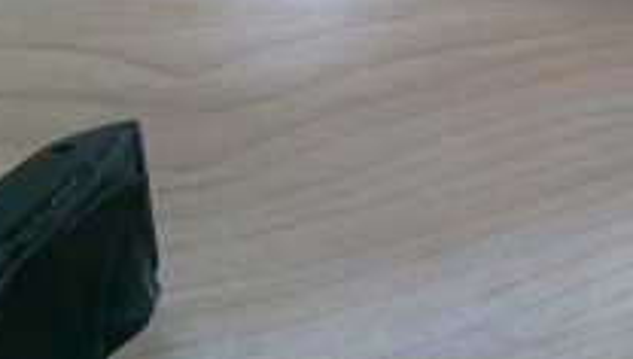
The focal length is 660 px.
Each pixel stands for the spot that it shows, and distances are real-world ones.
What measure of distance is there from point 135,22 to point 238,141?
39 millimetres

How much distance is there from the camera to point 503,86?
0.152m

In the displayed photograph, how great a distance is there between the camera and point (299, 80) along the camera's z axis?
0.144 meters

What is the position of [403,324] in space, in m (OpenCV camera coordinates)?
(0.015, 0.024, 0.113)

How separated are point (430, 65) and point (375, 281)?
0.059 metres

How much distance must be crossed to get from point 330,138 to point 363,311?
0.125ft

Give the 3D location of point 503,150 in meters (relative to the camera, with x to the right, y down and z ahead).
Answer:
(0.041, -0.006, 0.139)

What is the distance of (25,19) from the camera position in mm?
144

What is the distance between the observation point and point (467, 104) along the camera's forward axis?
0.146 m

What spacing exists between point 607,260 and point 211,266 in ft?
0.248

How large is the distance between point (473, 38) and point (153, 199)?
0.285 feet

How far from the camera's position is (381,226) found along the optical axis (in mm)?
124

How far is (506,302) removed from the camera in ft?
0.387

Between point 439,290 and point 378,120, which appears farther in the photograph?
point 378,120

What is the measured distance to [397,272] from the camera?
11.9cm

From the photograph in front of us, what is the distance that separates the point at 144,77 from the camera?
0.455ft

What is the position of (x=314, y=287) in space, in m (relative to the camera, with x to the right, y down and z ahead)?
(0.000, 0.018, 0.115)

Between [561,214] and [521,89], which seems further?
[521,89]

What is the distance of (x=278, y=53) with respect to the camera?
0.148 meters
